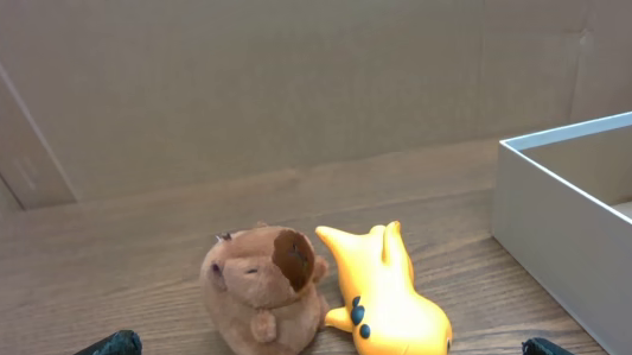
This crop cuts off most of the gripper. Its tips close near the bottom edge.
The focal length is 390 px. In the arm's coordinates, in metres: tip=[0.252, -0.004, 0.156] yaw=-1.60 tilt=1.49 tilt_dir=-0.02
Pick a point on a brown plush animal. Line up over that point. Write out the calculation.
Brown plush animal: pixel (263, 268)
Going straight down, the gripper lands: below the image
Offset right in the image ~ -0.056 m
Offset up in the image ~ 0.129 m
Image right, in the arm's axes = (cos(yaw), sin(yaw)) = (cos(-1.60), sin(-1.60)) = (-0.029, -1.000)
Image up, in the arm's axes = (-sin(yaw), cos(yaw)) = (1.000, -0.029)
Move = offset right * image right + offset up * image up = -0.056 * (-0.029, -1.000) + 0.129 * (1.000, -0.029) = (0.131, 0.052) m
Goal = tip + move = (0.252, -0.004) + (0.131, 0.052) = (0.383, 0.048) m
Distance to move = sqrt(0.131**2 + 0.052**2) = 0.141 m
Lined up before the move (within 0.02 m)? 0.141 >= 0.02, so no
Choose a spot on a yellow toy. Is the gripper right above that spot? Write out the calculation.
Yellow toy: pixel (395, 321)
Going straight down, the gripper lands: below the image
Offset right in the image ~ 0.023 m
Offset up in the image ~ 0.107 m
Image right, in the arm's axes = (cos(yaw), sin(yaw)) = (cos(-1.60), sin(-1.60)) = (-0.029, -1.000)
Image up, in the arm's axes = (-sin(yaw), cos(yaw)) = (1.000, -0.029)
Move = offset right * image right + offset up * image up = 0.023 * (-0.029, -1.000) + 0.107 * (1.000, -0.029) = (0.106, -0.026) m
Goal = tip + move = (0.252, -0.004) + (0.106, -0.026) = (0.358, -0.030) m
Distance to move = sqrt(0.106**2 + (-0.026)**2) = 0.109 m
Lined up (within 0.02 m)? 0.109 >= 0.02, so no
